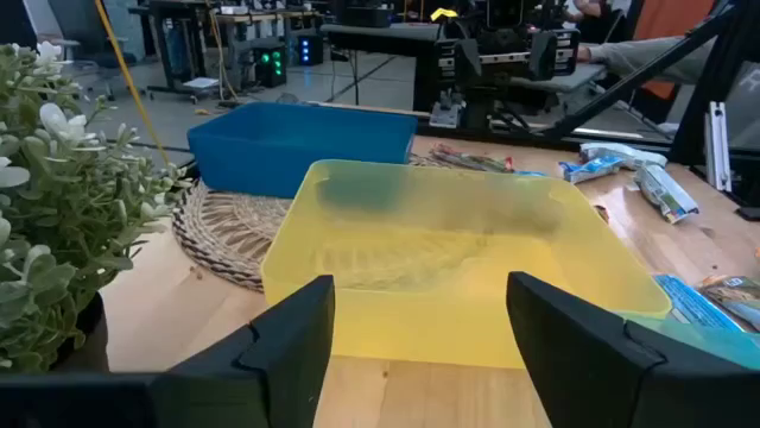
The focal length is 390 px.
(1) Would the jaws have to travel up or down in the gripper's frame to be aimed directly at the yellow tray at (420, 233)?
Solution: down
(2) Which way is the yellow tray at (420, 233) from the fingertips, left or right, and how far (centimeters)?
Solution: 2.9 cm to the right
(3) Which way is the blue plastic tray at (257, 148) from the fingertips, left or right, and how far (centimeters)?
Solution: 15.1 cm to the left
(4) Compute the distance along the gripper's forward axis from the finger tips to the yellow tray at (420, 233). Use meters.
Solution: 0.284 m
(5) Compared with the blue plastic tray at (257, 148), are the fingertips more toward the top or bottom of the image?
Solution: bottom
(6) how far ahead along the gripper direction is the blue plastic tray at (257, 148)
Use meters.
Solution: 0.330 m
